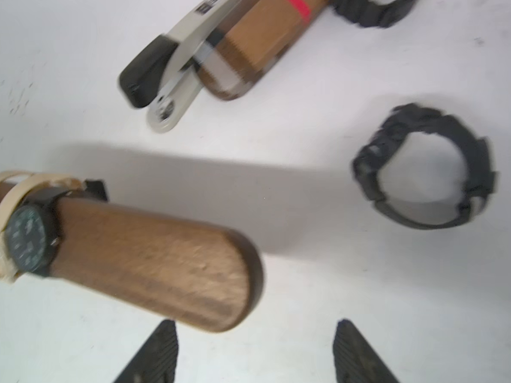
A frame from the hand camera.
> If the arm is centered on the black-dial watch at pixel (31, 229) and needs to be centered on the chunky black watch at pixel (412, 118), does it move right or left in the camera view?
Right.
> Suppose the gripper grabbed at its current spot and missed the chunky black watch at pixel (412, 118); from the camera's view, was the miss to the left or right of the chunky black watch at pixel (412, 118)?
Left.
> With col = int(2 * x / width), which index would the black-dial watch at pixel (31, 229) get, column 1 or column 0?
Column 0.
